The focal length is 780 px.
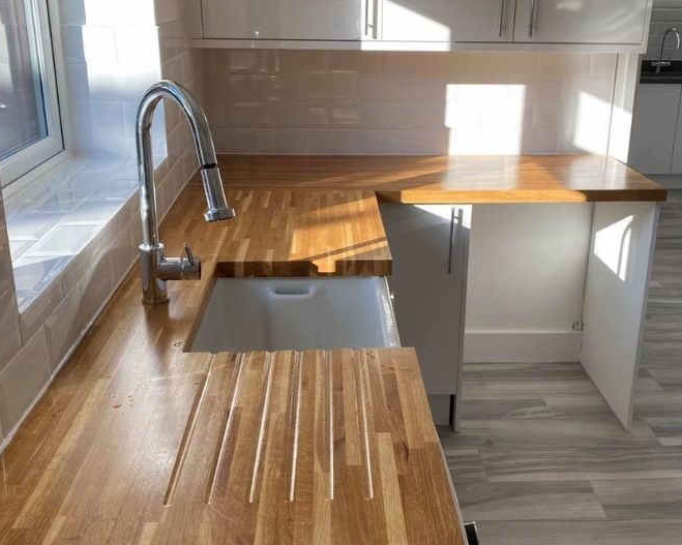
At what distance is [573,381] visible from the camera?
3175mm

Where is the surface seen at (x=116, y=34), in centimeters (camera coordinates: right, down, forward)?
(-59, -62, 204)

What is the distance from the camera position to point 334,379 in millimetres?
1254

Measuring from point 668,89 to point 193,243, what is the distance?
16.4 feet

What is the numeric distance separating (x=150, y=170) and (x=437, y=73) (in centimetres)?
172

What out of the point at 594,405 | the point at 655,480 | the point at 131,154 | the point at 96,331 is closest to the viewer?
the point at 96,331

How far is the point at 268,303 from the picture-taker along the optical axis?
74.5 inches

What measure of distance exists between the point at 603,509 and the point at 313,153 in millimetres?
1640

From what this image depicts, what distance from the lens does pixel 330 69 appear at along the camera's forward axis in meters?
2.93

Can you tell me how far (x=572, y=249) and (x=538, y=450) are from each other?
2.93 ft

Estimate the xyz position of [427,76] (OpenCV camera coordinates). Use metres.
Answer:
(0.33, -0.74, 2.93)

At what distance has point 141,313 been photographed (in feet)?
4.97

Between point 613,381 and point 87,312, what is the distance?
84.2 inches

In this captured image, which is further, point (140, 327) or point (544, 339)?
point (544, 339)

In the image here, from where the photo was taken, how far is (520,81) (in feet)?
9.69

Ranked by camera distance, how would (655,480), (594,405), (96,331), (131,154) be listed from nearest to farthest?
(96,331) < (131,154) < (655,480) < (594,405)

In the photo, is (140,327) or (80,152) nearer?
(140,327)

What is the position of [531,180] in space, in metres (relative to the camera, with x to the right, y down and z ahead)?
(0.64, -0.31, 2.60)

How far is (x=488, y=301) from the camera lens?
3.23 m

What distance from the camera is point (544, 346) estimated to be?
10.8 feet

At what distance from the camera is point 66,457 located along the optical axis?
105 cm

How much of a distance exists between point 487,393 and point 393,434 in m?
2.06

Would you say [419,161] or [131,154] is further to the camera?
[419,161]
